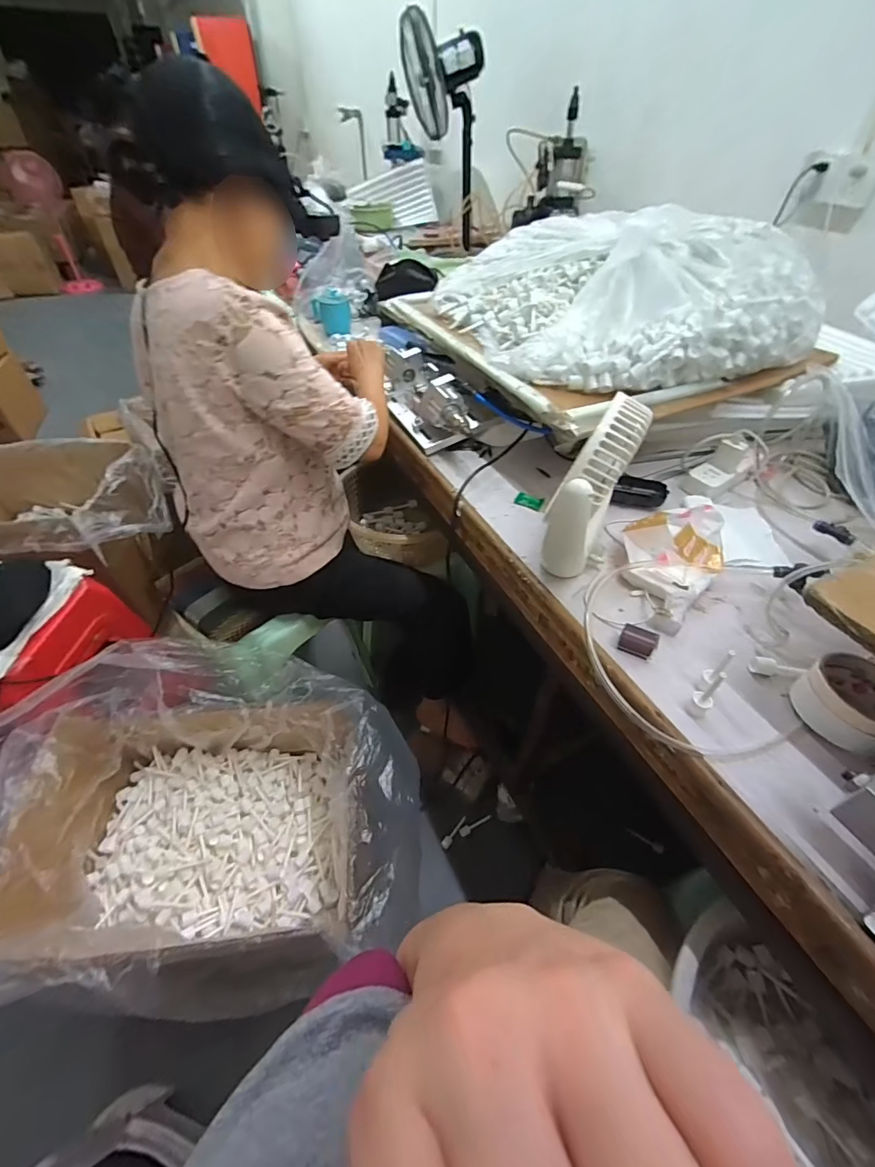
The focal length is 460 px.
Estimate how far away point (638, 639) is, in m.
0.513
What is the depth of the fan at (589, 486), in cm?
55.4
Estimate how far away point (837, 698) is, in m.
0.426
